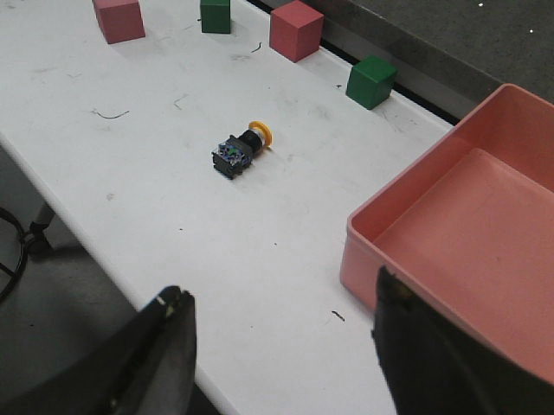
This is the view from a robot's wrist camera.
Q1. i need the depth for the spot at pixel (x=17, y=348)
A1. 111.6 cm

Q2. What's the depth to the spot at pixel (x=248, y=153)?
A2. 52.5 cm

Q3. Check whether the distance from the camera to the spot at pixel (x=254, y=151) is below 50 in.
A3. yes

